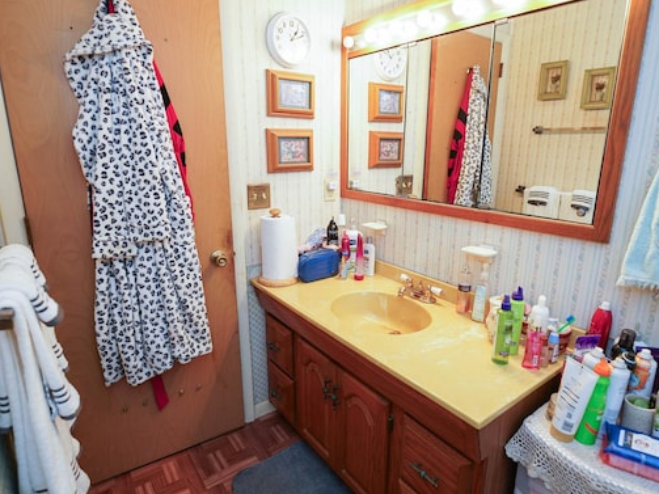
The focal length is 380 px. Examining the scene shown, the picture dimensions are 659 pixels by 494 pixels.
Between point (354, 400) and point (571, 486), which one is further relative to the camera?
point (354, 400)

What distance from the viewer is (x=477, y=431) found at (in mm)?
961

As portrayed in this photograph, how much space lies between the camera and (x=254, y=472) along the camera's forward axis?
1801 millimetres

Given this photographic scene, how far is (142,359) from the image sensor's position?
5.35 ft

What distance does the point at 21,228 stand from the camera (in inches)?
55.9

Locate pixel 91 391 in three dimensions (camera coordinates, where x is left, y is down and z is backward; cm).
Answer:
(102, 62, -165)

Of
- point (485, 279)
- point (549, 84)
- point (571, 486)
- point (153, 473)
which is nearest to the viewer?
point (571, 486)

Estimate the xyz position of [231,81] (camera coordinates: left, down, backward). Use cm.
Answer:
(45, -75, -173)

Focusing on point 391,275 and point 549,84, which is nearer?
point 549,84

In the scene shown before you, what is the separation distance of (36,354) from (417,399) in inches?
37.4

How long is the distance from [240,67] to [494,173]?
1.22m

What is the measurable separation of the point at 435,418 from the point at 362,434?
443mm

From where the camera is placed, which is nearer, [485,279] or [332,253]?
[485,279]

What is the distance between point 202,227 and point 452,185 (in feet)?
3.74

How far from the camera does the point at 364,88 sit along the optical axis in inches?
76.7

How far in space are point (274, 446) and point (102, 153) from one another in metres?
1.58

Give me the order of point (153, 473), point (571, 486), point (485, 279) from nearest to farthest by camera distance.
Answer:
point (571, 486)
point (485, 279)
point (153, 473)

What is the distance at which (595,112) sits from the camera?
1135 millimetres

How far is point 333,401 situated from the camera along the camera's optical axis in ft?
5.14

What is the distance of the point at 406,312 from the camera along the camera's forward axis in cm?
172

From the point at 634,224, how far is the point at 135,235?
1705mm

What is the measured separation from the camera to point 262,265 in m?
1.93

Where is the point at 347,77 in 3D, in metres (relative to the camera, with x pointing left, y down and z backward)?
(-0.10, -0.90, -2.00)
